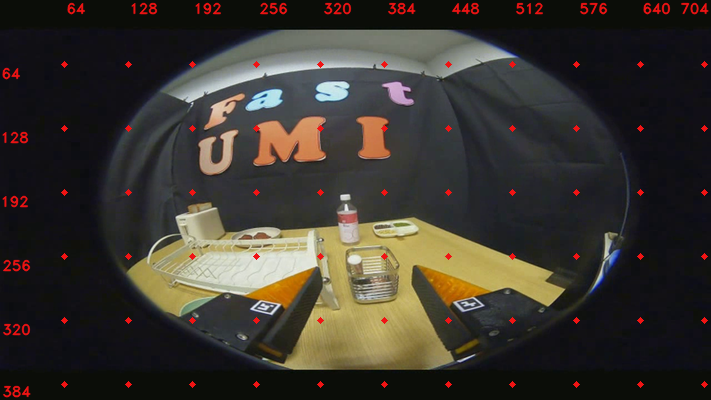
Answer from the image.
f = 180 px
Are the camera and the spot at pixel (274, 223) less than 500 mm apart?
Nope.
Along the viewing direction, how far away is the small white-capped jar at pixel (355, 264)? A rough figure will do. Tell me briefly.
Around 235 mm.
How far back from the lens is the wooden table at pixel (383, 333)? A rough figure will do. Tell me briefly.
Close to 182 mm.
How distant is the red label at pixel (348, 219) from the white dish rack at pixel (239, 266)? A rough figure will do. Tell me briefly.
approx 345 mm
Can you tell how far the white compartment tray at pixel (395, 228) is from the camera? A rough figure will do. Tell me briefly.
It's roughly 660 mm from the lens.
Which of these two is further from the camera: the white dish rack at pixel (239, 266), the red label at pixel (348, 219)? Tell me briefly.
The red label is farther.
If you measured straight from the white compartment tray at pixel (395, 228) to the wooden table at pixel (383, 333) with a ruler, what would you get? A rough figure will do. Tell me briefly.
It's about 499 mm.
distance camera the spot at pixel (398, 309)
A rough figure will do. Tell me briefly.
233 mm from the camera.
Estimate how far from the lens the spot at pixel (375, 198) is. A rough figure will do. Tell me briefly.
Approximately 824 mm.
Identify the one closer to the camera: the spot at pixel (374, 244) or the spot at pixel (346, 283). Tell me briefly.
The spot at pixel (346, 283) sits closer.
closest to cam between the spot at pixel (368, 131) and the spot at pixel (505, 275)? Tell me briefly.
The spot at pixel (505, 275) is closest.
